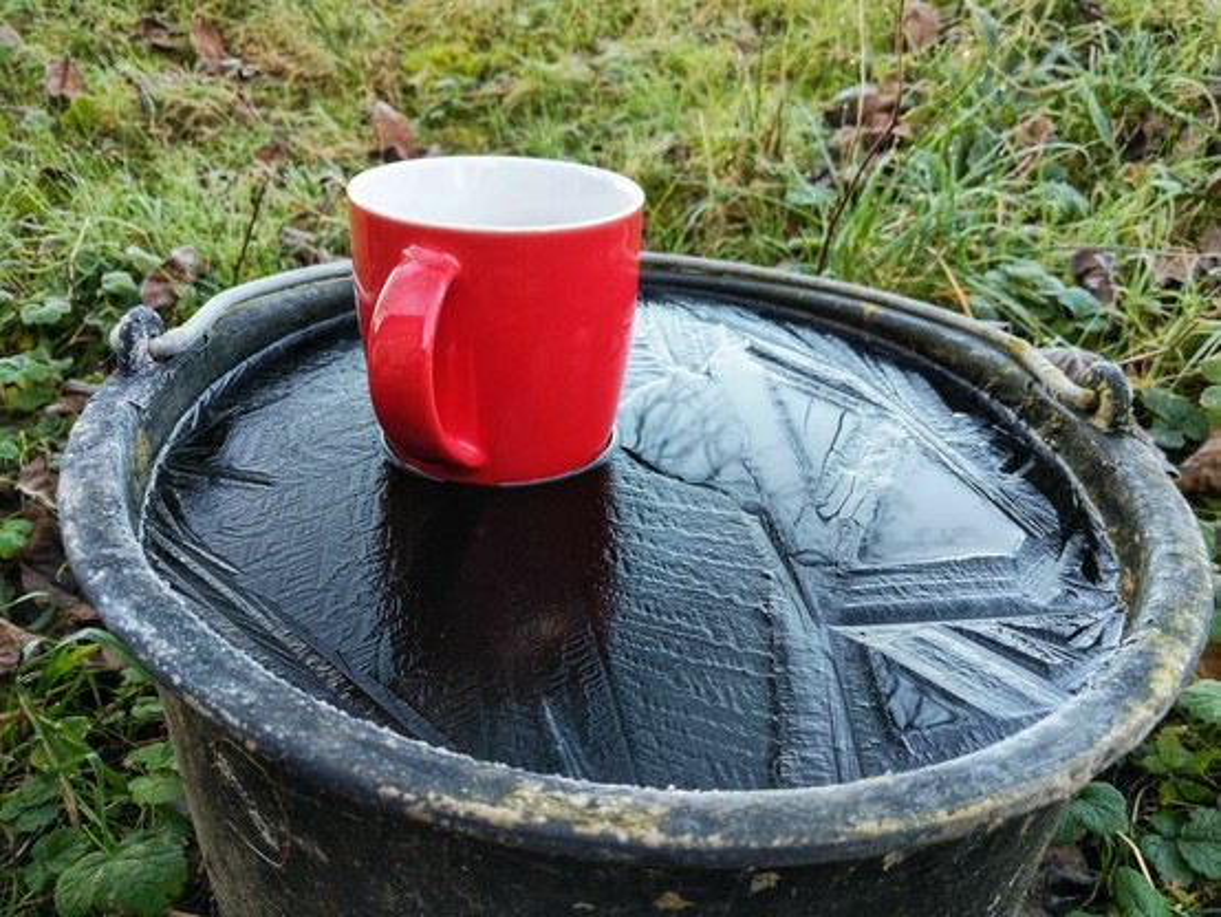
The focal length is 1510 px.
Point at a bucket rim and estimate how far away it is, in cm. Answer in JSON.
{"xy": [589, 803], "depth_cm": 35.8}
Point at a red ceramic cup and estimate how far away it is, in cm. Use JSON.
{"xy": [494, 311], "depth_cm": 45.3}
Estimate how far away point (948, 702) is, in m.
0.41
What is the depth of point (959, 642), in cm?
43.0
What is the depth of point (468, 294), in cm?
44.9
